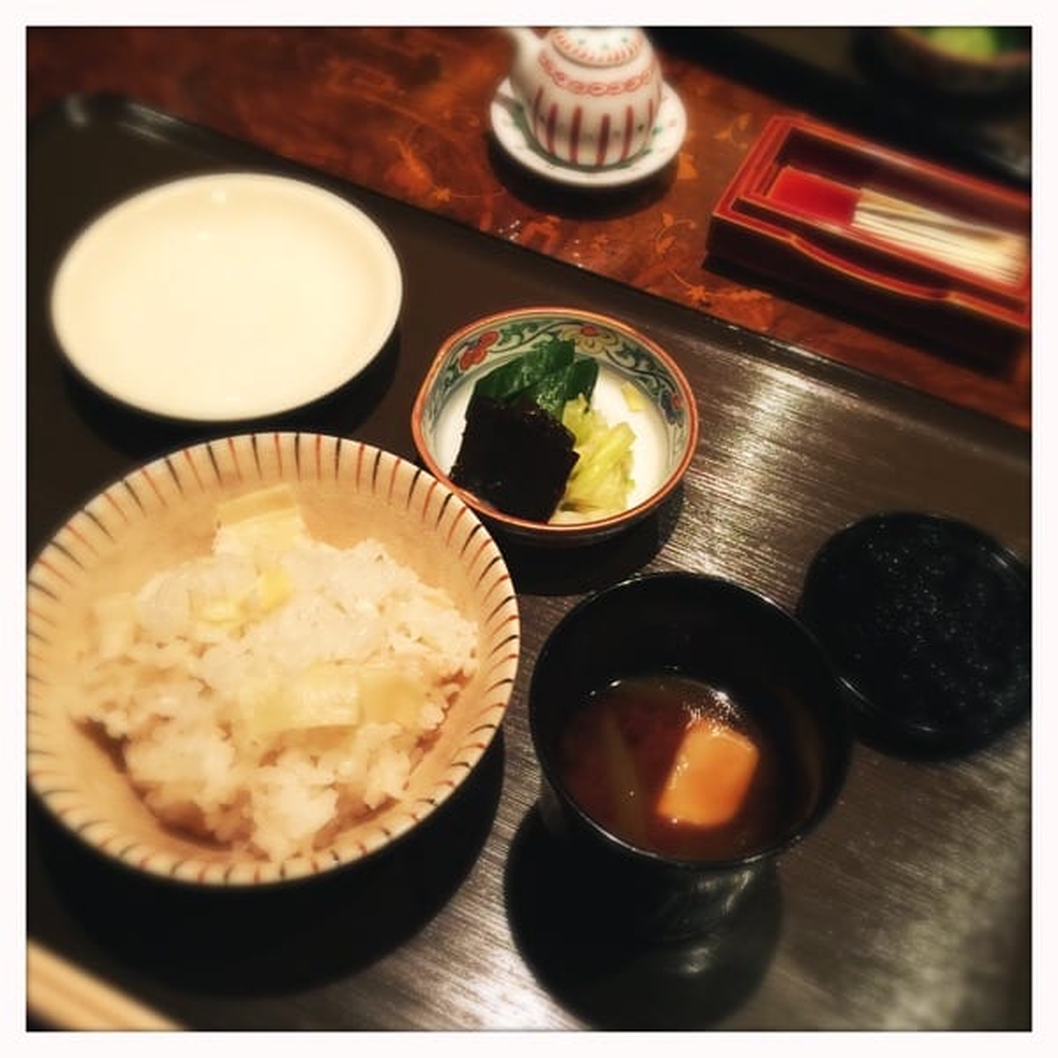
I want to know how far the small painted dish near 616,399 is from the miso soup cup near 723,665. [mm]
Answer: 113
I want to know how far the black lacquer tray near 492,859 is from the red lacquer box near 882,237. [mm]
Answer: 252
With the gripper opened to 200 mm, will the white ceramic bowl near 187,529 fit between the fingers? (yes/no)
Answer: Yes
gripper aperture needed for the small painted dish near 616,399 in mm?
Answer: 87
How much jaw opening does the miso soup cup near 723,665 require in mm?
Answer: 82
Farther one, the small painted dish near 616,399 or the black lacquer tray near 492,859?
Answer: small painted dish
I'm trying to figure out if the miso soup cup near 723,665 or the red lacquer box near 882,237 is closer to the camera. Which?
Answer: miso soup cup
